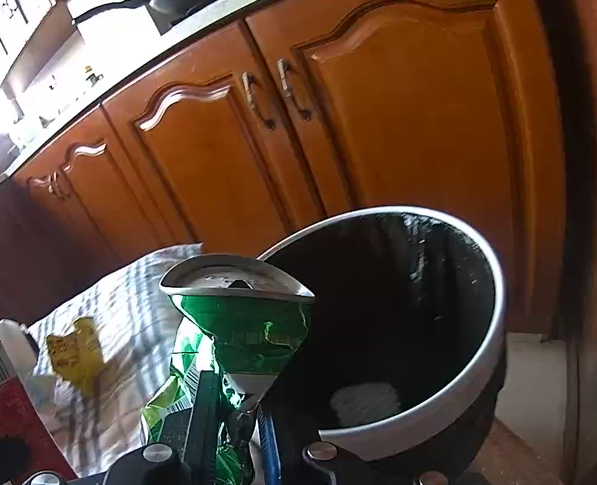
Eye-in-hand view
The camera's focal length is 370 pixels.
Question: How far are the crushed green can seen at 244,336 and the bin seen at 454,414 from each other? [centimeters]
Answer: 12.0

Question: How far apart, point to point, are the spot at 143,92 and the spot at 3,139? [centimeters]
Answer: 145.9

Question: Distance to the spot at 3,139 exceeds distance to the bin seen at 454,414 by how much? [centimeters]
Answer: 130.4

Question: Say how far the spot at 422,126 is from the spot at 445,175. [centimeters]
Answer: 8.8

